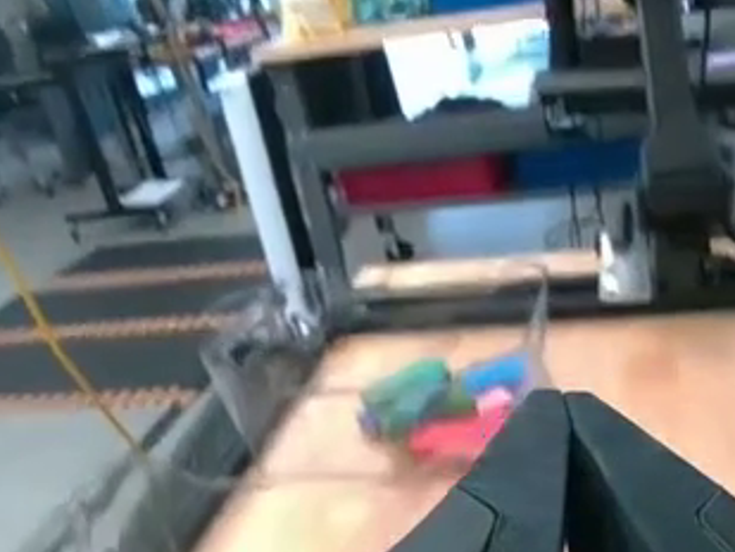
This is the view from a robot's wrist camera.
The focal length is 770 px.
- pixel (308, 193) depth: 264 centimeters
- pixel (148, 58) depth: 441 centimeters
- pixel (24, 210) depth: 539 centimeters
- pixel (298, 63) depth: 249 centimeters
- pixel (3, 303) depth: 387 centimeters
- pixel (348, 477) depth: 59 centimeters
